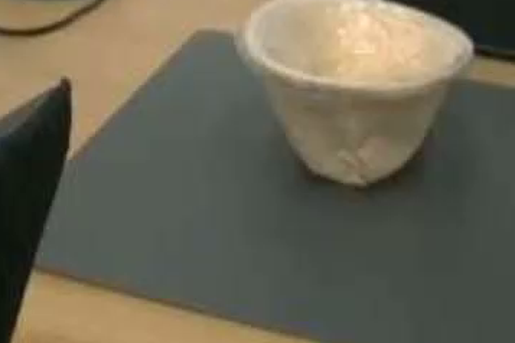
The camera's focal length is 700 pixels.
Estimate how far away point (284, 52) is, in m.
0.520
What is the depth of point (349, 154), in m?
0.452
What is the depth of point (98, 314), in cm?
35.1
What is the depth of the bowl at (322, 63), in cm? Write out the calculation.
Real size ≈ 13.4 cm
Edge pixels: (248, 20), (430, 126)
Size in the image = √((430 − 248)² + (126 − 20)²) = 211 px
Distance = focal length × real size / size in the image = 700 × 13.4 / 211 = 44.5 cm
